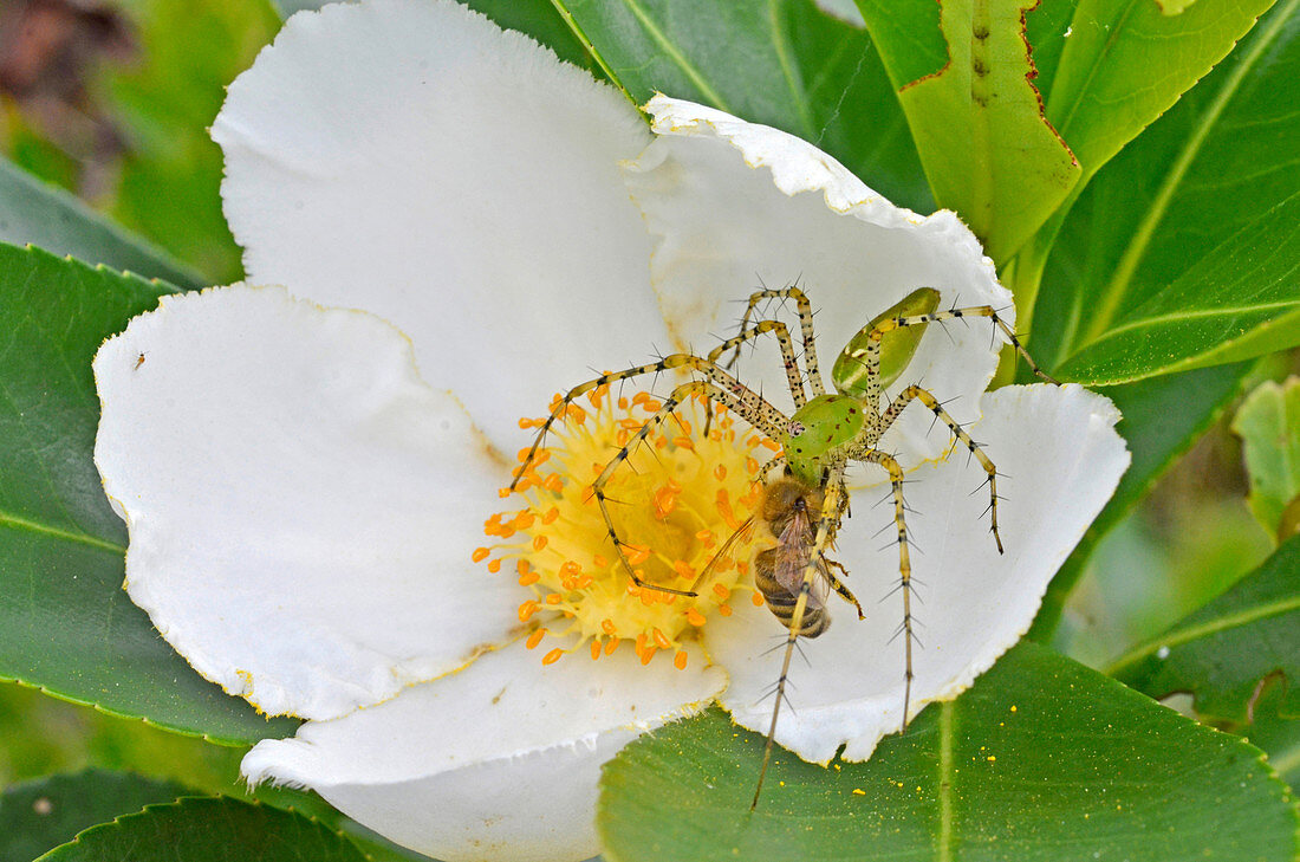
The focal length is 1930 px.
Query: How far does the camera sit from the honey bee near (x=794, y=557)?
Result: 14.2 cm
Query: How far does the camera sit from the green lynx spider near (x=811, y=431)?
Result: 15.1 cm
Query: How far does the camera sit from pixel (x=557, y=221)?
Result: 14.8 cm
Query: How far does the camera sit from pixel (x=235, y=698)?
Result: 13.7 cm
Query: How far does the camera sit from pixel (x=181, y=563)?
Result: 13.8 cm
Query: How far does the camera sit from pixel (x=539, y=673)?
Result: 14.3 cm
